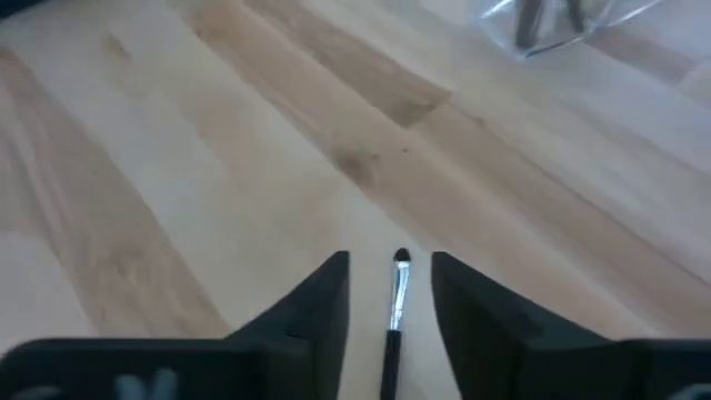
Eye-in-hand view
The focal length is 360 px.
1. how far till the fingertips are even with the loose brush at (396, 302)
36 millimeters
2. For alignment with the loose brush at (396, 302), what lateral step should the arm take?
7 millimeters right
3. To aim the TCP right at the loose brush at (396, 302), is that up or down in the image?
down
